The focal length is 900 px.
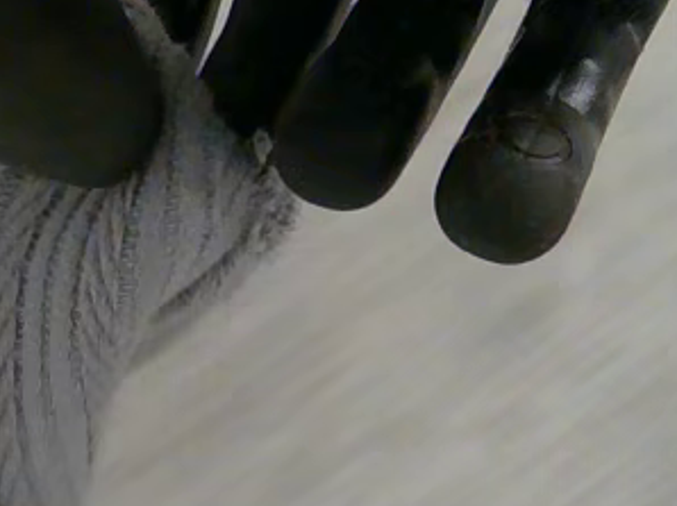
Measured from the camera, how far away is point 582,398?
0.50 metres

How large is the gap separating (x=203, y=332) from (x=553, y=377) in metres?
0.20

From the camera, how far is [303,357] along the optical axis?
0.53m

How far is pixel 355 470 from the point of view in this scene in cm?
51.4

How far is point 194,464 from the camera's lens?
20.78 inches

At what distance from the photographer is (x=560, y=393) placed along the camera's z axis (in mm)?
506

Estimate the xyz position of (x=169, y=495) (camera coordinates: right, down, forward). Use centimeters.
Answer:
(-10.1, 14.6, 52.6)

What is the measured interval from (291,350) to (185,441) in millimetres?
85

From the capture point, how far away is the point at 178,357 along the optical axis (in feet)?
1.78

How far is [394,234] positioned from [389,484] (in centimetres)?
14.4

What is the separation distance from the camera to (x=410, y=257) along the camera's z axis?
53.3 centimetres

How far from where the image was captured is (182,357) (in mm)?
542

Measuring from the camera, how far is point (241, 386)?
0.53 meters

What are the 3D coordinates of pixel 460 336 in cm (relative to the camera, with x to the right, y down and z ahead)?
(6.7, 4.8, 52.0)

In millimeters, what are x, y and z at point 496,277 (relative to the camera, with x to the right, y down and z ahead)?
(88, 14, 523)
